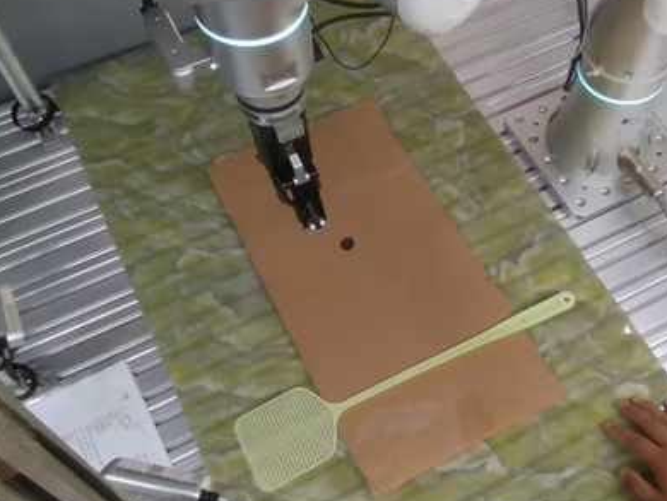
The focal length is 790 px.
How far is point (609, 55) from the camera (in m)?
1.028
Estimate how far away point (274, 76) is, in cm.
72.5
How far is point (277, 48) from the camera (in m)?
0.703
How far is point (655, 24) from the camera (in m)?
0.960
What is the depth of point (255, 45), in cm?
68.7
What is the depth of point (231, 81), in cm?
73.4
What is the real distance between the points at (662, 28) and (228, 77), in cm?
54.3
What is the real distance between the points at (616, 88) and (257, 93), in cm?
53.4
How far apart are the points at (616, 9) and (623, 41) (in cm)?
4.2
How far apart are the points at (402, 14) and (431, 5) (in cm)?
2.8
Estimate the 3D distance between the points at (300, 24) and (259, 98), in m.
0.079
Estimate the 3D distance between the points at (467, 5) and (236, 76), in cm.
22.2
